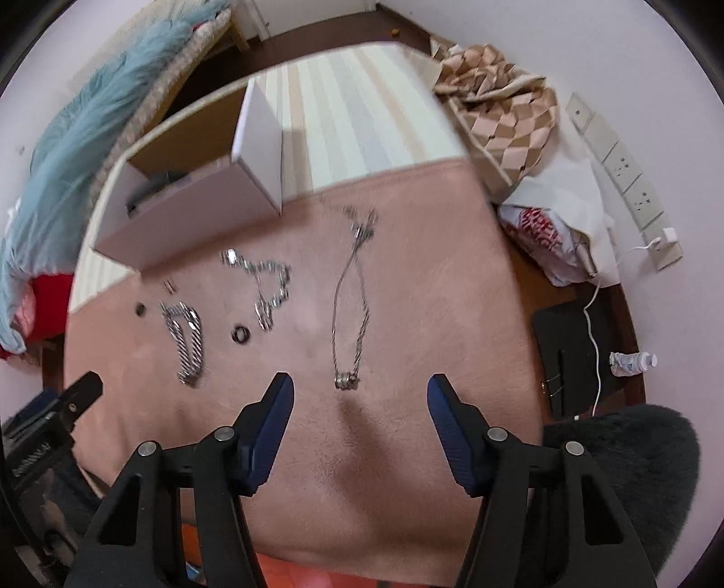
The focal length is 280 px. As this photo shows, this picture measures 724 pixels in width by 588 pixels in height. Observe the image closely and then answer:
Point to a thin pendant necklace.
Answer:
[351, 312]

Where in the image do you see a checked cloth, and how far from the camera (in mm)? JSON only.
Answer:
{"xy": [502, 118], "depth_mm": 481}

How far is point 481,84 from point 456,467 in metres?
0.757

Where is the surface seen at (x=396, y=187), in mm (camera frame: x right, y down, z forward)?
(27, -90, 194)

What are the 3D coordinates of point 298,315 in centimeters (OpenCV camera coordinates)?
(-4.0, 0.5, 18.2)

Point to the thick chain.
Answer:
[186, 337]

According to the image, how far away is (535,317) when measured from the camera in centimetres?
53.8

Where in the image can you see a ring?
(240, 335)

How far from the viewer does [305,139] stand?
22.6 cm

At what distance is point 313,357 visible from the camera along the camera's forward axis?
17.3 cm

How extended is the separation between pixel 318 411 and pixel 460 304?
0.360ft

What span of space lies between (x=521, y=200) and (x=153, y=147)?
637 mm

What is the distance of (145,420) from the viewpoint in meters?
0.184

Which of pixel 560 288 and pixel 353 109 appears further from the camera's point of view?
pixel 560 288

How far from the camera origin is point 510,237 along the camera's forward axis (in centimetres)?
60.7

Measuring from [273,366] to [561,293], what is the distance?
2.172 feet

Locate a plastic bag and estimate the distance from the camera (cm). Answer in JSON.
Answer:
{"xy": [543, 226], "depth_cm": 42.8}

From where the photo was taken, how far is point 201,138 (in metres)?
0.215

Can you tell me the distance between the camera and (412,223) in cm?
18.4

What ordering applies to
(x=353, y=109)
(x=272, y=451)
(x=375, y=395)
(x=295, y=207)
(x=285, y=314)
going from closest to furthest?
(x=272, y=451), (x=375, y=395), (x=285, y=314), (x=295, y=207), (x=353, y=109)

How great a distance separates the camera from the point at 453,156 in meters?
0.194

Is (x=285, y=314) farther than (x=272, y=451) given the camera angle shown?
Yes
